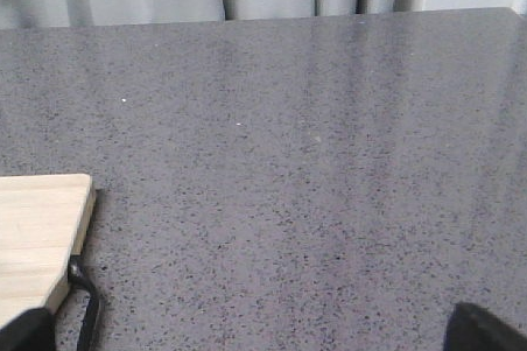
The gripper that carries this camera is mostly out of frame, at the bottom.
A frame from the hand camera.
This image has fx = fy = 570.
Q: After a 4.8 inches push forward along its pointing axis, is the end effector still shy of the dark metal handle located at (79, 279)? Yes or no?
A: yes
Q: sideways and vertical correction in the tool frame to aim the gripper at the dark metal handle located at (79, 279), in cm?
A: 10.4 to the left, 9.8 down
